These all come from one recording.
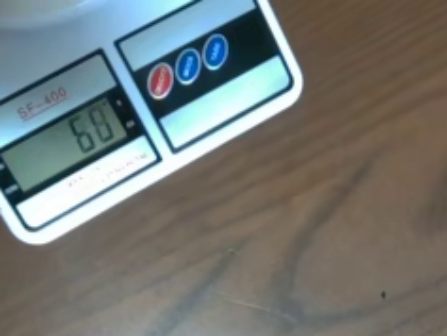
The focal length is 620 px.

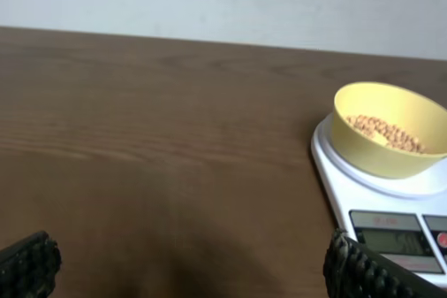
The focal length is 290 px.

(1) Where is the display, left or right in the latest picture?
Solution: Right.
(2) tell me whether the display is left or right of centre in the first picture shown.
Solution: Left.
